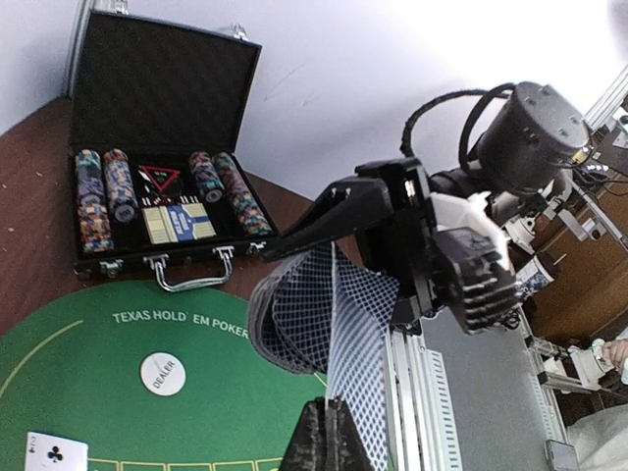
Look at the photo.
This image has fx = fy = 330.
Range to the card deck located at (294, 319) (cm)? Digits only. Answer: 14.8
Where along the depth axis is the spot at (222, 324), counting from the camera (cm)? Digits only. Answer: 37.9
How much farther from the viewer is the spot at (460, 417) than the spot at (467, 162) (cm)? Digits only. Answer: 24.5
Distance of the spot at (238, 69) from the lens (cm)? Digits only. Answer: 49.2
i need the depth for the spot at (500, 136)
Report lengths in cm. Digits only. Answer: 18.0
